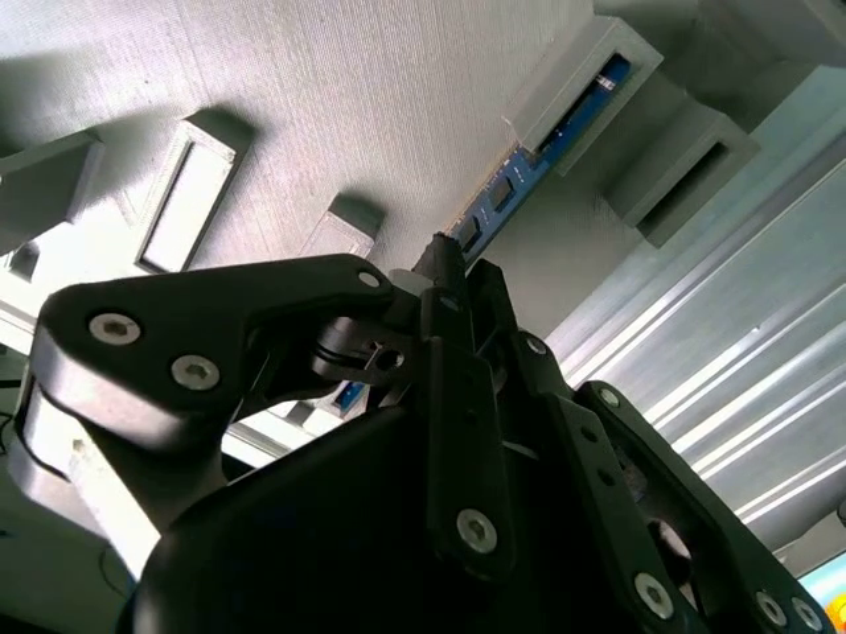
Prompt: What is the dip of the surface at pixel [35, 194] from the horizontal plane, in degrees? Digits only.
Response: 88

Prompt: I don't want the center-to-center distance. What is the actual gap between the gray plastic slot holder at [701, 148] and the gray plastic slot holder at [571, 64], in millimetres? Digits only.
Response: 20

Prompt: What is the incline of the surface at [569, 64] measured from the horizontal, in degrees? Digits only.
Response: 87

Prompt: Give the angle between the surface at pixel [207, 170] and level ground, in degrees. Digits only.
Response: 1

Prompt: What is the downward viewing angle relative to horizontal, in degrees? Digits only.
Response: 56

